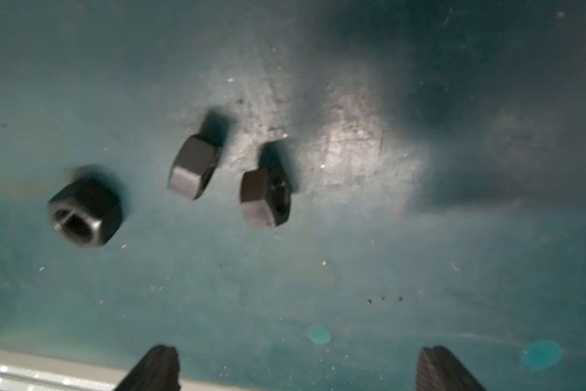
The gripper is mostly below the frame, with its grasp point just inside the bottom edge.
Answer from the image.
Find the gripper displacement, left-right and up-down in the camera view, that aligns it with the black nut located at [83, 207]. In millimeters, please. Left: 79 mm, up: 11 mm
